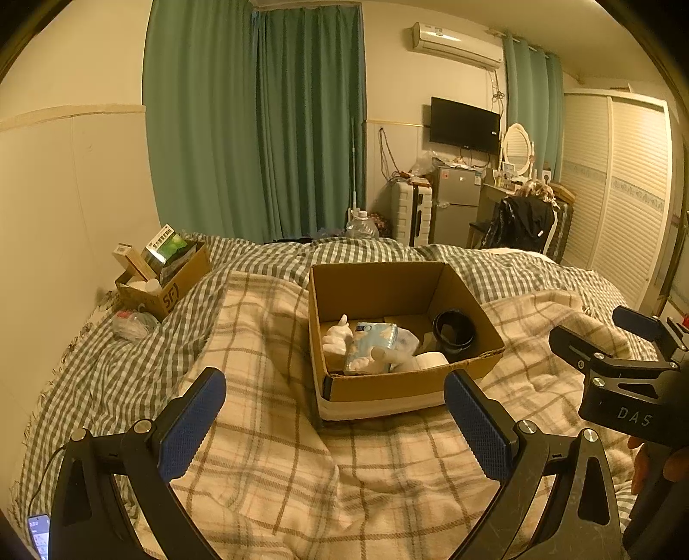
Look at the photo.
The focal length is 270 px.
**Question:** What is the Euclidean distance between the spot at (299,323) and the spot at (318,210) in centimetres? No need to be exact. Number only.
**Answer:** 219

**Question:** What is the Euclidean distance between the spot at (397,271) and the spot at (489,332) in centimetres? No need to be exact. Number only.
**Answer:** 16

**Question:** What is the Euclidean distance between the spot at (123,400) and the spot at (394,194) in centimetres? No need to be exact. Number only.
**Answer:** 220

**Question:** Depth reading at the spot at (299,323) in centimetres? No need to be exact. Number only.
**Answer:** 39

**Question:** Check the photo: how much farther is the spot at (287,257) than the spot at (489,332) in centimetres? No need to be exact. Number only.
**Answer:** 22

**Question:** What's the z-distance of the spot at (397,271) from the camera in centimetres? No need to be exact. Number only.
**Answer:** 39

